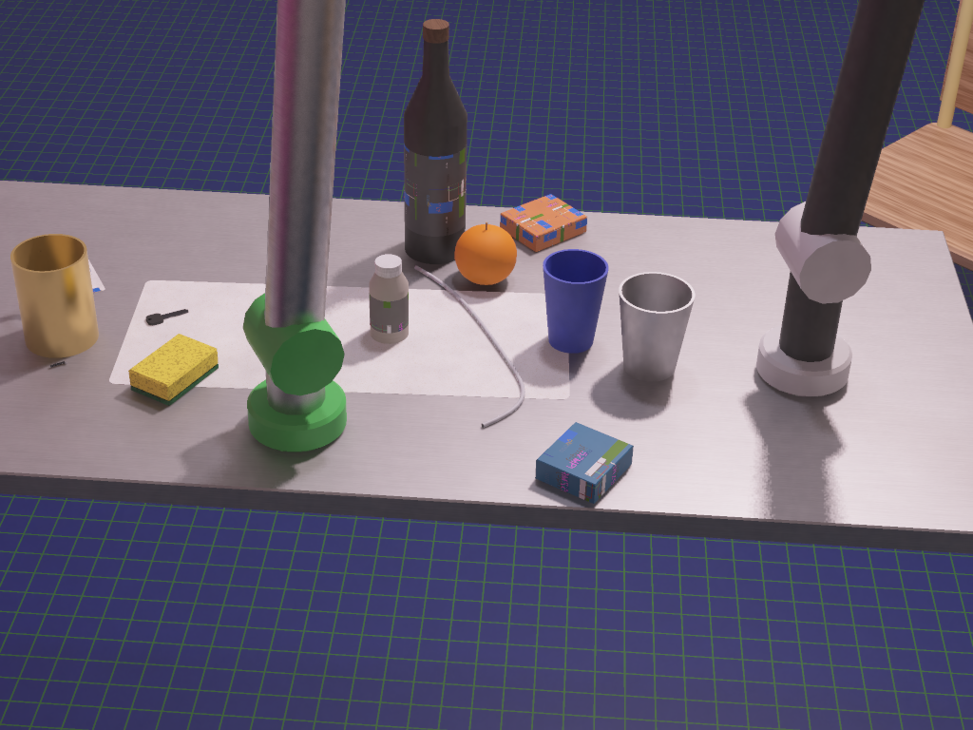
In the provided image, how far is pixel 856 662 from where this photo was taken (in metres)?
2.595

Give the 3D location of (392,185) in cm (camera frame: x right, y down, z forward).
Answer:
(-22.6, -43.3, 385.3)

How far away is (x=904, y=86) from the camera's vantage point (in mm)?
4375

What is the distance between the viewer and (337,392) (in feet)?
5.566

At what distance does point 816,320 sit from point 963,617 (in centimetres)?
115.7

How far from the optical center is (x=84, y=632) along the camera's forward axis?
261.0 cm

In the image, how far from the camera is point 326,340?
1608 millimetres

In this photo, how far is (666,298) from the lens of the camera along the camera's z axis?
179.2cm

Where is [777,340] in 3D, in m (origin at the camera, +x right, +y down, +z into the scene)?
(0.328, -0.027, 1.795)

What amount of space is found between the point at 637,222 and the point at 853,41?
546 mm

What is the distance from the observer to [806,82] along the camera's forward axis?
4.380 meters

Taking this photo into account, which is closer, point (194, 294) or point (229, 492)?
point (229, 492)

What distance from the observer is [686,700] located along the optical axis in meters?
2.520

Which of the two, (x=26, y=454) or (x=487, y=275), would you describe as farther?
(x=487, y=275)

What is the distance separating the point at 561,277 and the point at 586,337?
0.251 ft

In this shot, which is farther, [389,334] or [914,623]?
[914,623]
